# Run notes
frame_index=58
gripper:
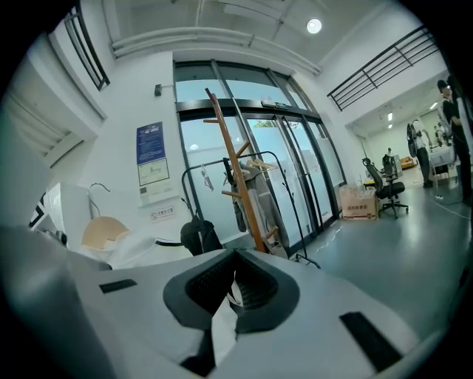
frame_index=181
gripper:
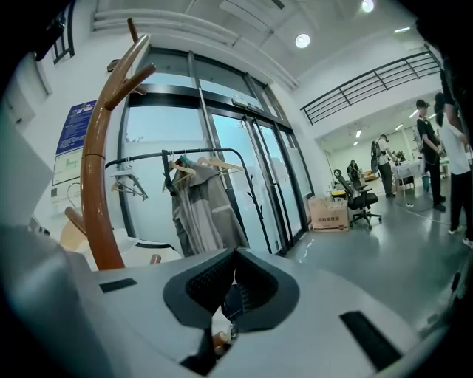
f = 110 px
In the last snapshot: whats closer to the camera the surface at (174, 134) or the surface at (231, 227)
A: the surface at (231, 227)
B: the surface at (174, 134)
A
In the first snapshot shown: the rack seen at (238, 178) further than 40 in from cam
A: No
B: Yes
A
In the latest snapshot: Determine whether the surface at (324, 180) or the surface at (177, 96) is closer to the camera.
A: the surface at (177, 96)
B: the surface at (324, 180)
A
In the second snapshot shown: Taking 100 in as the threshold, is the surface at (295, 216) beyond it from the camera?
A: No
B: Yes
A
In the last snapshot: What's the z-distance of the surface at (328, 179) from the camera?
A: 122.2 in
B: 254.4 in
A
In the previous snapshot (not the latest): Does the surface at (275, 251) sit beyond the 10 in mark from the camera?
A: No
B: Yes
B
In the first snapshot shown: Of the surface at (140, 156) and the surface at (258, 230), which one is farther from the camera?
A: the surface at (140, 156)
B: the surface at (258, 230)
A
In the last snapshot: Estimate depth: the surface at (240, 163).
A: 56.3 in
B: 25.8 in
A
